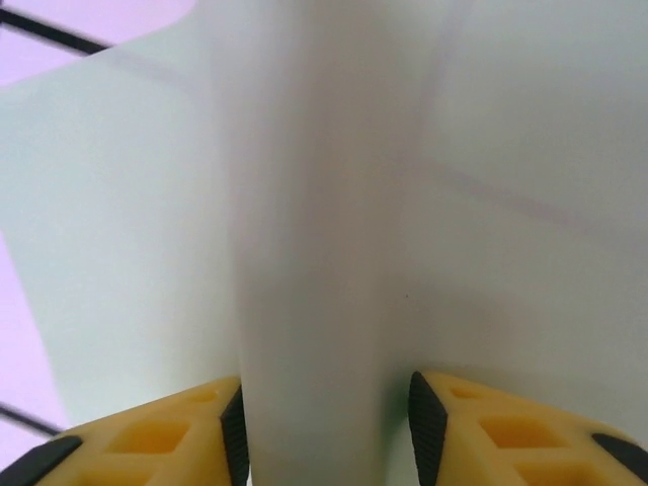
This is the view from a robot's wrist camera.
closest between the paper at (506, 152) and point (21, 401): paper at (506, 152)
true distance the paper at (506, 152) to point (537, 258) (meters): 0.024
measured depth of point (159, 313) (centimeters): 9.9
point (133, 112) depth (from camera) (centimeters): 9.1
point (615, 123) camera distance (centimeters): 7.9
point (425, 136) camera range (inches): 3.3
